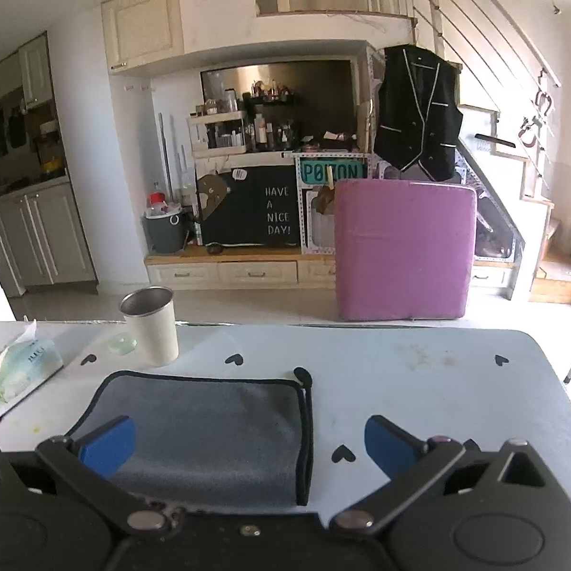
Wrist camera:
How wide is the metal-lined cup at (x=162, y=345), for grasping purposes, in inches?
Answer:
2.7 inches
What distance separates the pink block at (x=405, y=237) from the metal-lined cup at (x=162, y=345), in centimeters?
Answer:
149.1 centimeters
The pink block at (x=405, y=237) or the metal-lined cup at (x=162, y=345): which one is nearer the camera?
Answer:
The metal-lined cup
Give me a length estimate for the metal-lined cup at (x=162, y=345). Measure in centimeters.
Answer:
12.0 centimeters
